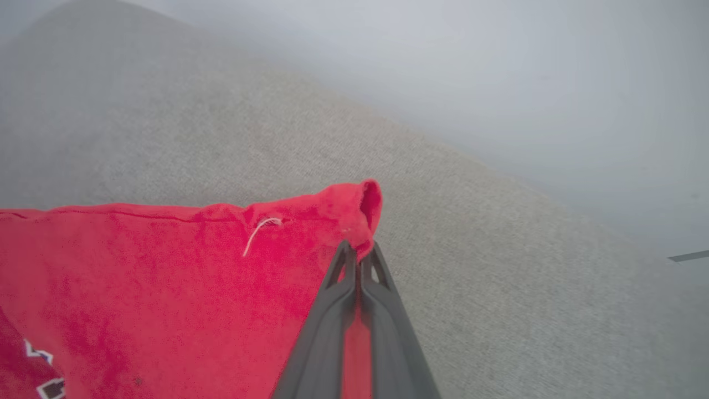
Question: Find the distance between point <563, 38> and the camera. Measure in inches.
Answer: About 9.6in

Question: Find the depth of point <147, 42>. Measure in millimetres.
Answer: About 325mm

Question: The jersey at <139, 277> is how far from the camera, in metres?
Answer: About 0.210m

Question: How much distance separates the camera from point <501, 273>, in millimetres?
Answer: About 215mm

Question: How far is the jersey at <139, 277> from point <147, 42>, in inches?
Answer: About 11.8in

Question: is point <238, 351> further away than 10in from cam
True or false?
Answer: False

